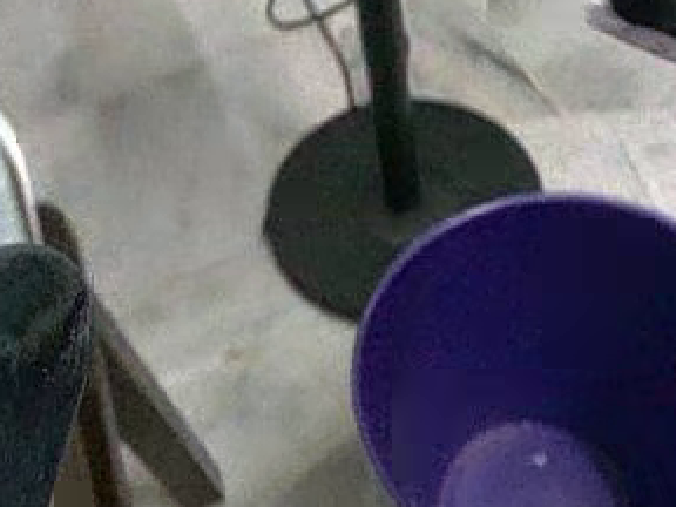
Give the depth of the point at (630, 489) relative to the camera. approximately 82.4 cm
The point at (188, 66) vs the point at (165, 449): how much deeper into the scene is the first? approximately 39.5 cm
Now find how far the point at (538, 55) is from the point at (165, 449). approximately 64.0 cm
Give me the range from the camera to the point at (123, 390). approximately 68.5 cm
